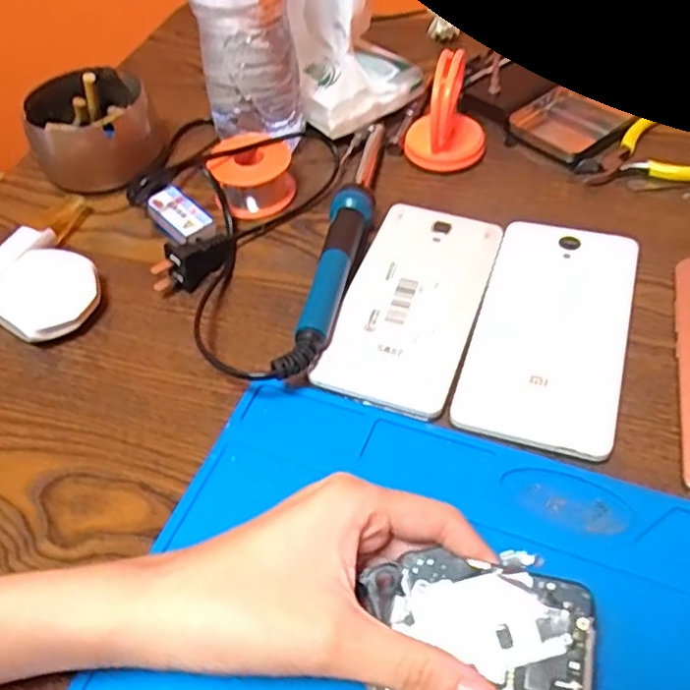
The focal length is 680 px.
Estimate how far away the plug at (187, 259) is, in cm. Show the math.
Edges: (152, 273), (233, 240)
Real size across the line of sight ≈ 5.2 cm
Apparent size = √((233 − 152)² + (273 − 240)²) = 87 px
Distance from the camera = focal length × real size ÷ apparent size = 680 × 5.2 ÷ 87 = 40.6 cm
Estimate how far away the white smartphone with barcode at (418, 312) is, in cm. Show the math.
Edges: (440, 212), (372, 403)
Real size across the line of sight ≈ 11.3 cm
Apparent size = √((440 − 372)² + (403 − 212)²) = 203 px
Distance from the camera = focal length × real size ÷ apparent size = 680 × 11.3 ÷ 203 = 37.9 cm
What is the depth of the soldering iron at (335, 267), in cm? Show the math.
Edges: (383, 127), (291, 379)
Real size across the line of sight ≈ 16.0 cm
Apparent size = √((383 − 291)² + (379 − 127)²) = 268 px
Distance from the camera = focal length × real size ÷ apparent size = 680 × 16.0 ÷ 268 = 40.6 cm
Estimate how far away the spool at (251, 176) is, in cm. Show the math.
Edges: (206, 165), (290, 165)
Real size across the line of sight ≈ 5.6 cm
Apparent size = 290 − 206 = 84 px
Distance from the camera = focal length × real size ÷ apparent size = 680 × 5.6 ÷ 84 = 45.3 cm
